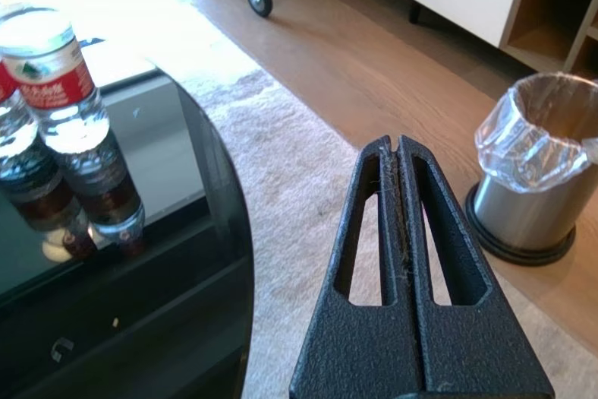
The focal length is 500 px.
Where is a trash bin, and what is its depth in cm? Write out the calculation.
Position in the image: (585, 116)
Endpoints: (487, 118), (594, 189)
Span in the image = √((594 − 487)² + (189 − 118)²) = 128 px
Physical span ≈ 21.6 cm
Distance from the camera = focal length × physical span / span in the image = 500 × 21.6 / 128 = 84.4 cm
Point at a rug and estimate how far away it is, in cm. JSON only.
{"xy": [292, 156], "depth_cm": 114.3}
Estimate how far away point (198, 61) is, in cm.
138.1
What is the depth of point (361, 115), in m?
1.27
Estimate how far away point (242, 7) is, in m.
1.61
